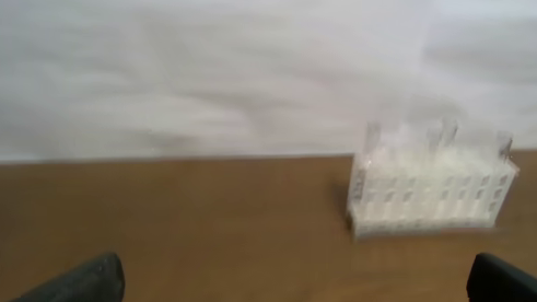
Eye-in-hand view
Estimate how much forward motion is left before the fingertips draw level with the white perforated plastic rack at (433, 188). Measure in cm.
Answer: 27.3
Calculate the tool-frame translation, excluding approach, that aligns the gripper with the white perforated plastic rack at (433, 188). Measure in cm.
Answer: right by 15.1 / down by 14.8
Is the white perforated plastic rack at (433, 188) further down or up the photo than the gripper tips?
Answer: up
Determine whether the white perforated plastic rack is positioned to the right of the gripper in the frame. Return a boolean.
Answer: true
